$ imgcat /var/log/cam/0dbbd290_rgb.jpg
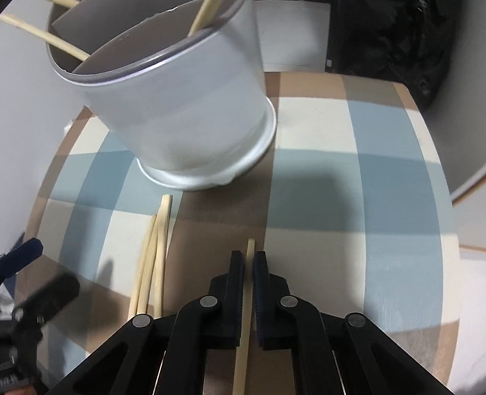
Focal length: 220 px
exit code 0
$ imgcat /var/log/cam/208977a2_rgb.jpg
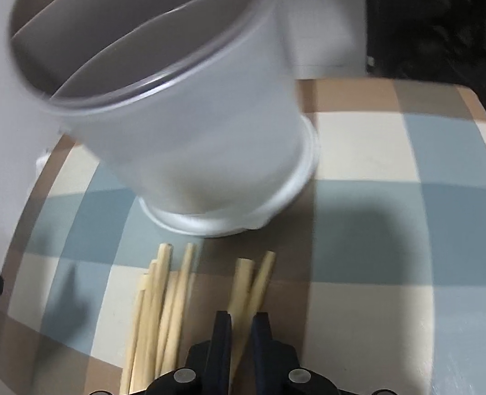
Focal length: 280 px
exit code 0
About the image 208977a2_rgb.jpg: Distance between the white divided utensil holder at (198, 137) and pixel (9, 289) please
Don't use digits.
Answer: Twenty-five centimetres
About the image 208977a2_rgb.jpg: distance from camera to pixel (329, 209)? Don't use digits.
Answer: Sixteen centimetres
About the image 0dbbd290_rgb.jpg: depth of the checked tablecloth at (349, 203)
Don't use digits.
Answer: Fourteen centimetres
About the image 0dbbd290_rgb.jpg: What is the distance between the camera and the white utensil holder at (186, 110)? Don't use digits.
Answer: Ten centimetres
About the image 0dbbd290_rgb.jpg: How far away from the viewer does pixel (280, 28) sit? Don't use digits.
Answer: One hundred twelve centimetres
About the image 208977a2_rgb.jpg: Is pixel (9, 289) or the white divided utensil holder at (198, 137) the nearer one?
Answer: The white divided utensil holder at (198, 137)
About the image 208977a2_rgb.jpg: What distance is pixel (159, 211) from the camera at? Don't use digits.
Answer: Seventeen centimetres
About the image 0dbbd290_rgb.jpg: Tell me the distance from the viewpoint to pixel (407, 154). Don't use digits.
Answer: Fourteen centimetres
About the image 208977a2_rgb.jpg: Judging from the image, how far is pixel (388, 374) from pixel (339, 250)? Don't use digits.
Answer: Seven centimetres
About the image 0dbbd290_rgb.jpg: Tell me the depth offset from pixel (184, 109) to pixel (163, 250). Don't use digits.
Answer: Four centimetres
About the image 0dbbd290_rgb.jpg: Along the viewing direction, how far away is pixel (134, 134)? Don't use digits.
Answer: Eleven centimetres
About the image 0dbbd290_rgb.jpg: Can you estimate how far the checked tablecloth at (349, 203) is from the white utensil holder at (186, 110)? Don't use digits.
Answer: Twelve centimetres
